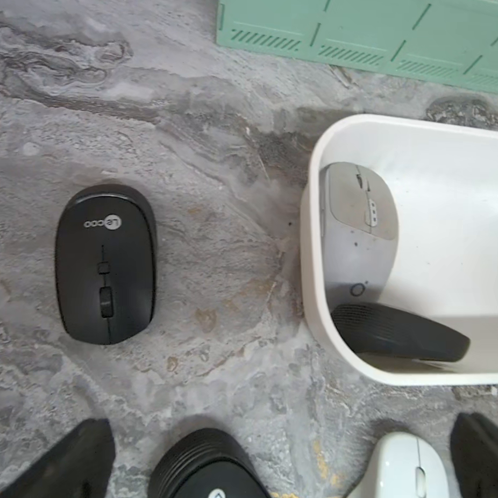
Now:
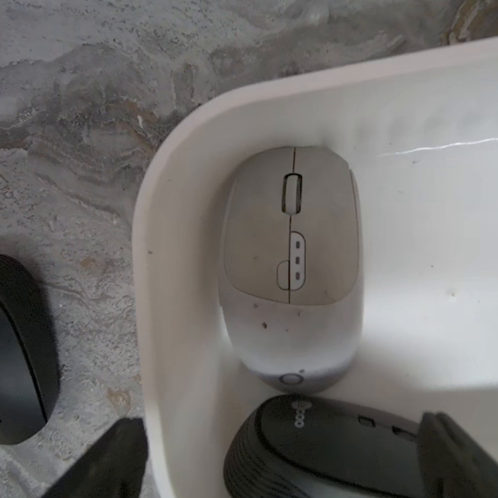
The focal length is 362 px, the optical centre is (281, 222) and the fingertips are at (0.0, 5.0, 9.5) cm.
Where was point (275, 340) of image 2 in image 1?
[359, 255]
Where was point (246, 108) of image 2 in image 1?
[365, 124]
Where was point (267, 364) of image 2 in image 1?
[349, 275]
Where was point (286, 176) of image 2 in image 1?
[356, 174]
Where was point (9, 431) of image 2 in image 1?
[115, 327]
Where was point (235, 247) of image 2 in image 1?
[339, 199]
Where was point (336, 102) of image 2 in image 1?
[393, 140]
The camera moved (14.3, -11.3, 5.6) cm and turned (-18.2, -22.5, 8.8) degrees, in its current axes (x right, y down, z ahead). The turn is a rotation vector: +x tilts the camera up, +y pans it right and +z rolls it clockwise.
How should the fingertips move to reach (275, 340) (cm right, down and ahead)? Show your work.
In image 1: (359, 255)
Lens distortion: small
With the camera's turn undone = (359, 255) rotated by (18.2, 22.5, -8.8) degrees = (533, 104)
Disparity in x = 533 − 275 = 258 px
Pixels from centre = 533 − 281 = 252 px
Depth = (focal length × move right − pixels from centre × move ahead) ÷ disparity = (362 × 14.3 − 252 × 5.6) ÷ 258 = (5176.6 − 1411.2) ÷ 258 = 3765.4 ÷ 258 = 14.6 cm
Right of the camera ≈ -0.3 cm
Down from the camera ≈ 4.4 cm
Offset = (right, down, depth) − fingertips = (-0.3, 4.4, 14.6) − (0.0, 5.0, 9.5) = (-0.3, -0.6, 5.1) cm
Between the fingers? no
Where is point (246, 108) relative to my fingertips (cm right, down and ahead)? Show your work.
In image 1: (365, 124)
Lens distortion: small
With the camera's turn undone = (365, 124) rotated by (18.2, 22.5, -8.8) degrees = (540, -88)
Disparity in x = 540 − 246 = 294 px
Pixels from centre = 540 − 281 = 259 px
Depth = (focal length × move right − pixels from centre × move ahead) ÷ disparity = (362 × 14.3 − 259 × 5.6) ÷ 294 = (5176.6 − 1450.4) ÷ 294 = 3726.2 ÷ 294 = 12.7 cm
Right of the camera ≈ -1.3 cm
Down from the camera ≈ -3.8 cm
Offset = (right, down, depth) − fingertips = (-1.3, -3.8, 12.7) − (0.0, 5.0, 9.5) = (-1.3, -8.8, 3.2) cm
Between the fingers? no
